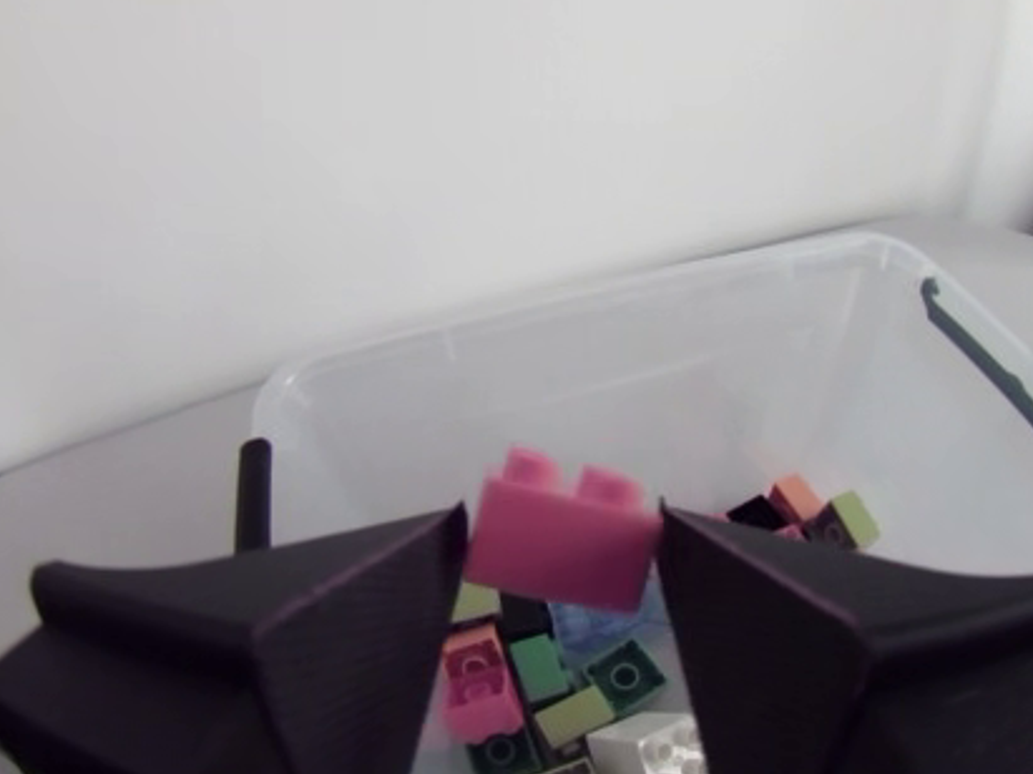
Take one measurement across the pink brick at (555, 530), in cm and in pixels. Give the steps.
Real span ≈ 3.5 cm
Endpoints: (476, 510), (654, 555)
Apparent span = √((654 − 476)² + (555 − 510)²) = 184 px
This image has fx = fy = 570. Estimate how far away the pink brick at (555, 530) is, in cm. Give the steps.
Depth = focal length × real span ÷ apparent span = 570 × 3.5 ÷ 184 = 10.8 cm
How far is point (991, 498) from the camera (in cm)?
19.7
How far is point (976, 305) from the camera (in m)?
0.198
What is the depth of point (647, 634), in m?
0.270
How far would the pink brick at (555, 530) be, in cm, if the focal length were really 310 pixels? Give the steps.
Depth = focal length × real span ÷ apparent span = 310 × 3.5 ÷ 184 = 5.9 cm
